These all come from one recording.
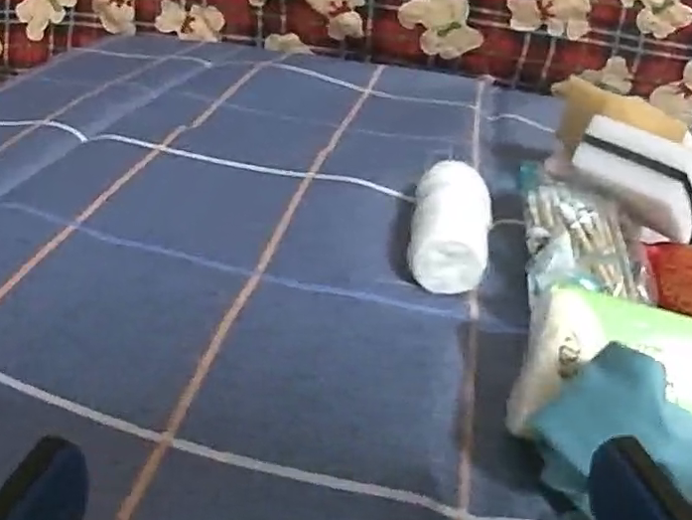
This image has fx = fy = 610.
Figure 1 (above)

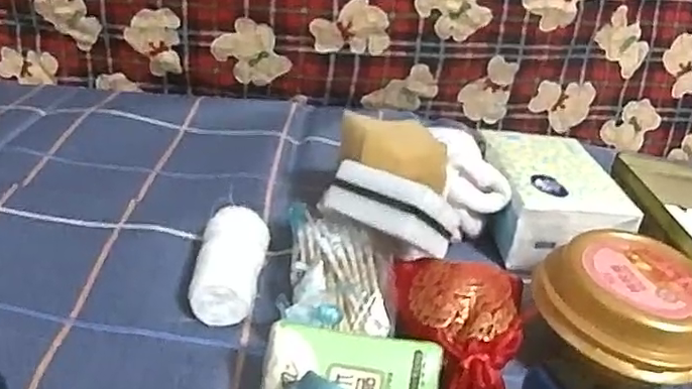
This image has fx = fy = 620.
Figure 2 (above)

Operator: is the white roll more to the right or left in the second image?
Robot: left
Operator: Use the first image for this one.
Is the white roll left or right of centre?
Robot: right
